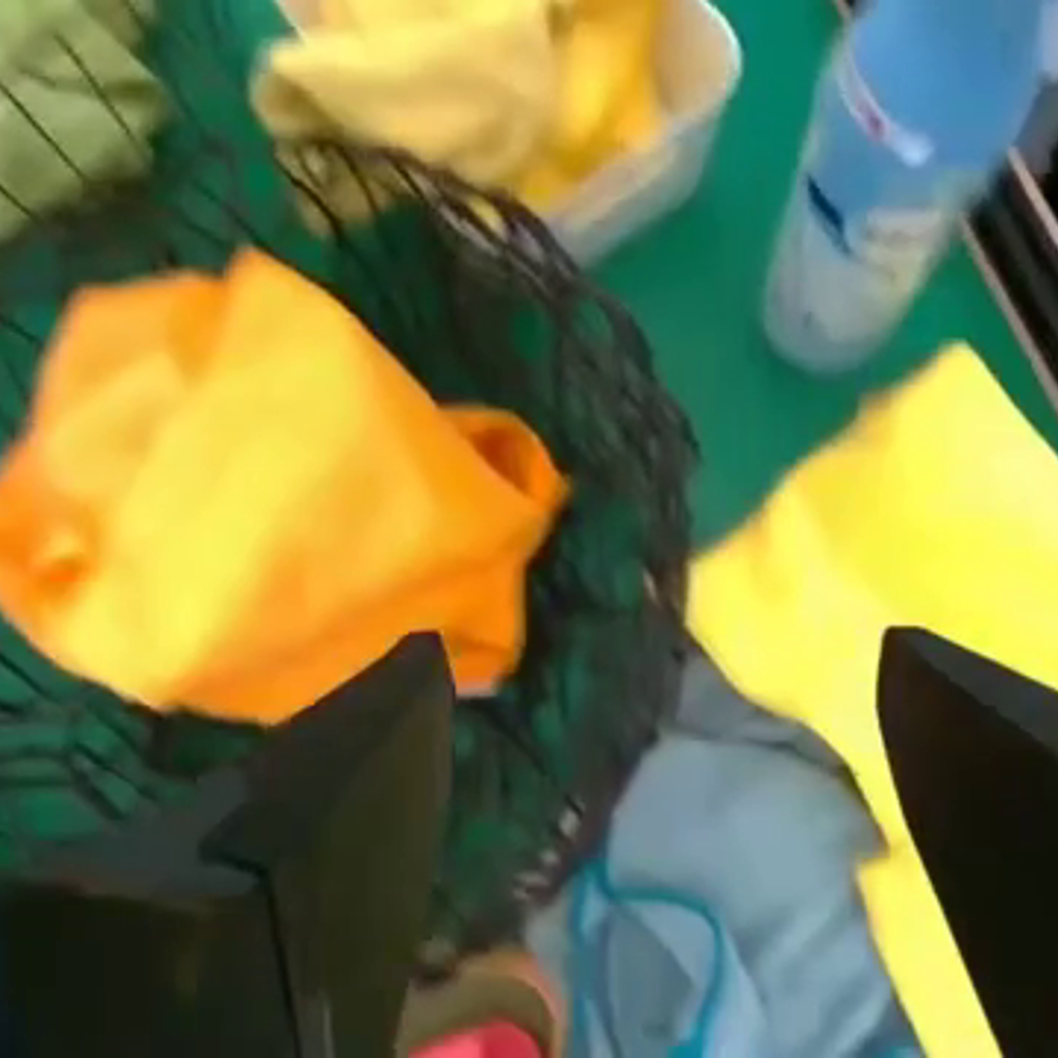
object width the orange towel near 242,515 (m) ... 0.15
the orange towel near 242,515 end-to-end length (m) ... 0.21
the orange towel near 242,515 z distance from camera (m) ... 0.30
sensor-to-yellow towel near 504,86 distance (m) ... 0.37
